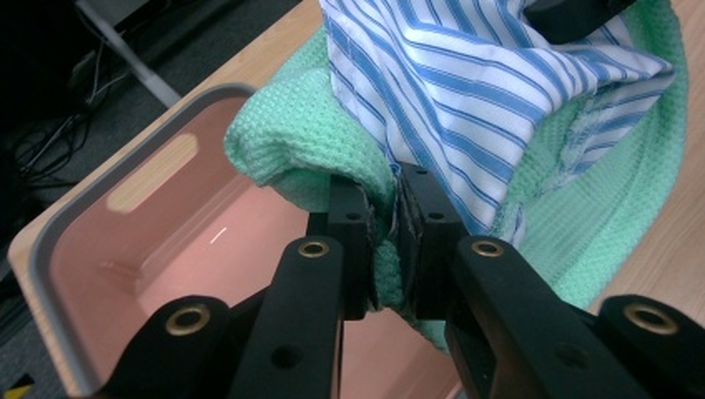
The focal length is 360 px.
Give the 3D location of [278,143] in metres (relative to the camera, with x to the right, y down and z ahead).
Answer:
(-0.021, -0.016, 0.100)

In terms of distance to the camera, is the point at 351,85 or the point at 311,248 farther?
the point at 351,85

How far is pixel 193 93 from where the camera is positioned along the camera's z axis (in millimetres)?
425

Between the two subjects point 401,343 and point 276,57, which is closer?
point 401,343

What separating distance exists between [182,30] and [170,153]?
178.2cm

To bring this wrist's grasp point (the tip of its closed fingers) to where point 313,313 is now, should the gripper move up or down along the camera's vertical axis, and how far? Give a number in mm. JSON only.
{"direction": "down", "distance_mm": 16}

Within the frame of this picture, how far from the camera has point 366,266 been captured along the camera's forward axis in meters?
0.084

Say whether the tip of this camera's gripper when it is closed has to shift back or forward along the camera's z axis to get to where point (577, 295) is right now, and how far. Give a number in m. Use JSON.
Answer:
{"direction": "forward", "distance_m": 0.042}

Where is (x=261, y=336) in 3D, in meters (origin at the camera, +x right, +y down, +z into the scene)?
(-0.014, 0.020, 0.054)

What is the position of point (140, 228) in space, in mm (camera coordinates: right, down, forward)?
(-177, 24, 299)

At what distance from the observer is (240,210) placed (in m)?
0.324

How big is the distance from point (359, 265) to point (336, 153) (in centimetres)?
3.1

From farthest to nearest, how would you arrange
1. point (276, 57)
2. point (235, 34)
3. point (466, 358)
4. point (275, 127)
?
1. point (235, 34)
2. point (276, 57)
3. point (275, 127)
4. point (466, 358)

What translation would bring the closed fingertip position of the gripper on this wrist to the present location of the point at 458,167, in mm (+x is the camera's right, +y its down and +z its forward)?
(26, -13, 10)

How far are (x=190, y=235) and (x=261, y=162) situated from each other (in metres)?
0.251

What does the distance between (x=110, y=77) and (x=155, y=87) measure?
294mm

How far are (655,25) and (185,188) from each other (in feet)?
1.051

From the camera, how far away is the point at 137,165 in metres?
0.273

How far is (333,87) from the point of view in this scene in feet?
0.352

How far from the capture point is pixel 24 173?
1.443 m

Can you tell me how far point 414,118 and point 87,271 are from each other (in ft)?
0.920

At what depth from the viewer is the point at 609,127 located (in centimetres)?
14.9

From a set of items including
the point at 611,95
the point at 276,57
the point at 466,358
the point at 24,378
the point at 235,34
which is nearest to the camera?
the point at 466,358

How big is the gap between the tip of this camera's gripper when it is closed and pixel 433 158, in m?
0.024

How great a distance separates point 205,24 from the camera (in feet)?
5.654

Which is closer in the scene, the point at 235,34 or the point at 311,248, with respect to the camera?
the point at 311,248

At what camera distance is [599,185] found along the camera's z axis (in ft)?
0.534
